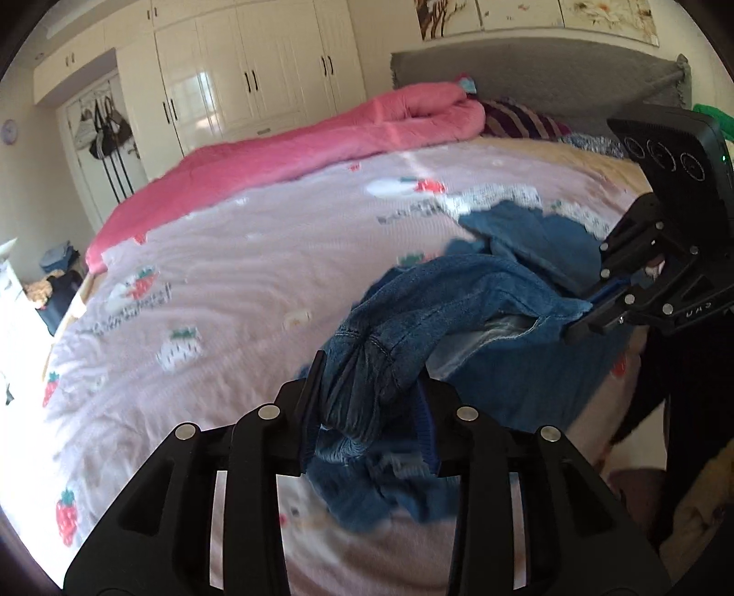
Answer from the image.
What's the z-distance of the bed at <239, 275> from the camera in mm? Answer: Around 380mm.
Which of the two, point <572, 107> or the pink quilt at <294, 147>, is further from the camera? Answer: Point <572, 107> is the more distant one.
which one is more distant point <586, 343> or point <534, 140> Answer: Point <534, 140> is the farther one.
Not the pixel distance, the real one: how far is the pink quilt at <294, 147> from the bed at <239, 275> in mm? Answer: It's about 507mm.
